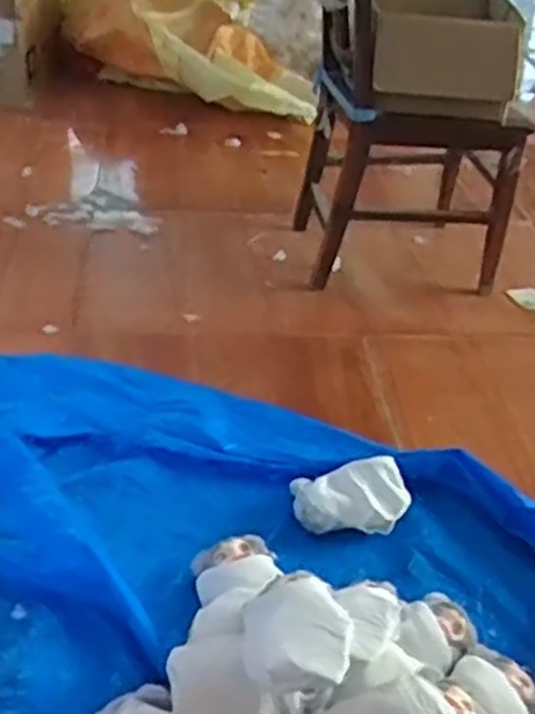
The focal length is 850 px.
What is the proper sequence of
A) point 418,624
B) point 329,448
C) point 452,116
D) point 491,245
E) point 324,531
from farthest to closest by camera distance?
1. point 491,245
2. point 452,116
3. point 329,448
4. point 324,531
5. point 418,624

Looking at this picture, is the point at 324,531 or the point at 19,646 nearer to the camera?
the point at 19,646

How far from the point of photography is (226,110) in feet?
8.606

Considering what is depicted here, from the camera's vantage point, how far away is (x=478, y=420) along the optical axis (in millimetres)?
1480

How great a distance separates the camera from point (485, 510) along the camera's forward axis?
1.307 metres

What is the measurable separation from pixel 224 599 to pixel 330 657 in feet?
0.665

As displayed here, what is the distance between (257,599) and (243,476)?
1.186ft

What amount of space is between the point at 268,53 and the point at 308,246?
82.8 centimetres

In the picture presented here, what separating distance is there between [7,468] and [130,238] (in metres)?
0.810

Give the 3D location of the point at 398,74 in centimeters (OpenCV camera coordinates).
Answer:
(24.3, -52.3, 157.6)

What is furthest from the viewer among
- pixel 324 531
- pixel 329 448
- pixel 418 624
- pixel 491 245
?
pixel 491 245

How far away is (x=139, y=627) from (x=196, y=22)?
6.467 ft

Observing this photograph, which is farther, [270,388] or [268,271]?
[268,271]

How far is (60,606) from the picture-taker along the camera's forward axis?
1.127m

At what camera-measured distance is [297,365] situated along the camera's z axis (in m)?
1.699

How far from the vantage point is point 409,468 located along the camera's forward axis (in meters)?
1.351

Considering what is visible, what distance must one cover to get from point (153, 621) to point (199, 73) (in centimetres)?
183.9

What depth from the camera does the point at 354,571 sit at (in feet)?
4.024

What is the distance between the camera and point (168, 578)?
3.929 ft

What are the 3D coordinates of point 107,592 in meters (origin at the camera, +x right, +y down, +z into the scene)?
(-0.210, 0.309, 1.116)

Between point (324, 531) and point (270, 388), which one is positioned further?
point (270, 388)

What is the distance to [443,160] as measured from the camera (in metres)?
1.901

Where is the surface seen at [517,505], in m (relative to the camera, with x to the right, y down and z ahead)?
(0.383, 0.228, 1.291)
